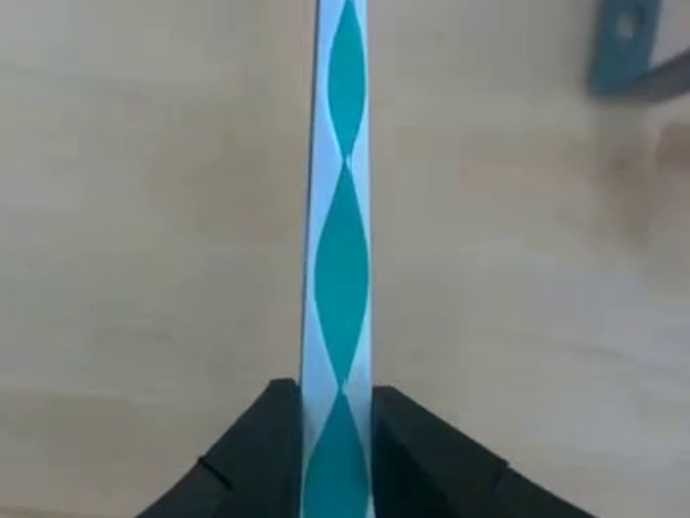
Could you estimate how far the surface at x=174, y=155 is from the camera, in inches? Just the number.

6.1

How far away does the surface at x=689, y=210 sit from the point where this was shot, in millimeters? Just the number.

177

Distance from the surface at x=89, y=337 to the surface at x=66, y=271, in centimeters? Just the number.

1.7

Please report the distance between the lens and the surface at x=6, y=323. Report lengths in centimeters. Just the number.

14.7

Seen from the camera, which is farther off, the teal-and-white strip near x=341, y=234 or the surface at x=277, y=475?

teal-and-white strip near x=341, y=234

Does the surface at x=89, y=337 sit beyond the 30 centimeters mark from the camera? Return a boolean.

False

